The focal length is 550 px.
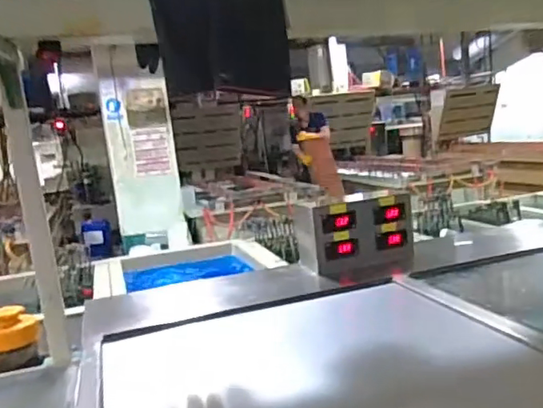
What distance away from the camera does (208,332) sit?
4.135 feet

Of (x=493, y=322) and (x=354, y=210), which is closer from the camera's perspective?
(x=493, y=322)

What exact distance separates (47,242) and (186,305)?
41.1 centimetres

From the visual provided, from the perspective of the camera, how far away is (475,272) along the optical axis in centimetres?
137.6

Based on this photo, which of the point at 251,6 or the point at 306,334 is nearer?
the point at 251,6

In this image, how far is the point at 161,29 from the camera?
1192 mm

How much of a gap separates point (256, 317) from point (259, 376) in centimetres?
13.9

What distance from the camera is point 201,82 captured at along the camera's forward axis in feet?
4.091

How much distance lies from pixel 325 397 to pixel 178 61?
2.528ft

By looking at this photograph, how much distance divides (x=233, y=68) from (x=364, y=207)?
0.515 metres

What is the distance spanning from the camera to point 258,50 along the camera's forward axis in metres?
1.252

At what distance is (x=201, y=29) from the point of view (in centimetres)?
120.0

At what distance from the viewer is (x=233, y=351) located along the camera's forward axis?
1.280m

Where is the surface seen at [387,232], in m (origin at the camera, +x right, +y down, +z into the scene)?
(0.325, 0.080, 1.523)

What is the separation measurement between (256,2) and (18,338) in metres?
1.012

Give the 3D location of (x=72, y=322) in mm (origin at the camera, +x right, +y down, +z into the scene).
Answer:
(-496, 297, 1409)

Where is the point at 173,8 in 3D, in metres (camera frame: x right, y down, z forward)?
(-0.197, -0.399, 1.172)

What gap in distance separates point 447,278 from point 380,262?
0.229 metres

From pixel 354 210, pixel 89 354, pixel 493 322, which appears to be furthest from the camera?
pixel 354 210

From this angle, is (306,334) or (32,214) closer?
(32,214)

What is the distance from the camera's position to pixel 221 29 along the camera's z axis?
1209 millimetres

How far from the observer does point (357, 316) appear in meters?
1.342

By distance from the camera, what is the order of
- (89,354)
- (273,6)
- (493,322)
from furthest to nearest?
1. (273,6)
2. (89,354)
3. (493,322)
